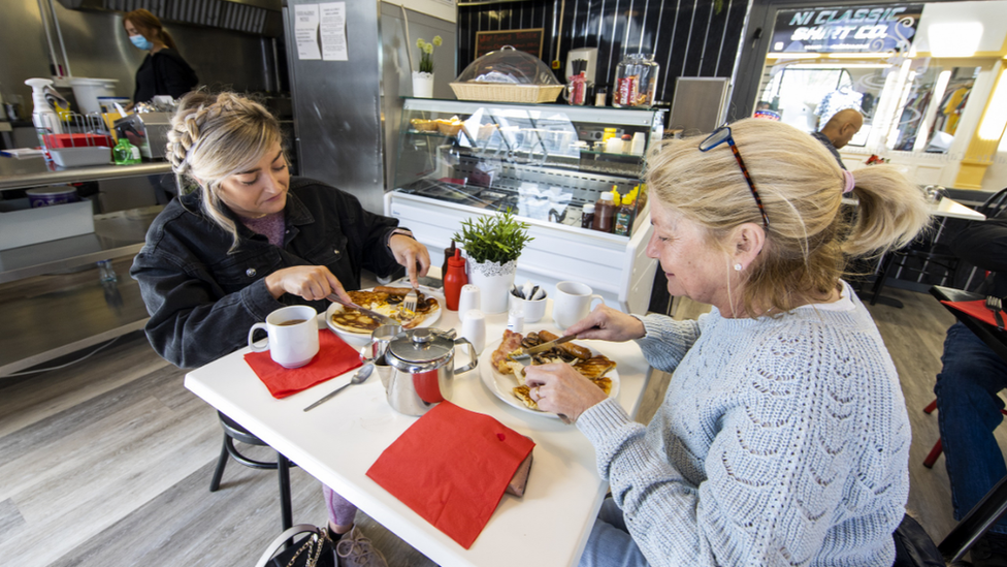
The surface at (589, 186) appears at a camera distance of 200.6 centimeters.
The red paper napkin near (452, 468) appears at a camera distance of 71.0 centimeters.
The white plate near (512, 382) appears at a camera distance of 90.0 centimeters.
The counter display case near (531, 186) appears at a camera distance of 211.5 centimeters.
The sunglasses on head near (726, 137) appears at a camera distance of 70.8 centimeters.
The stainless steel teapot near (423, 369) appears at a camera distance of 78.5 centimeters.
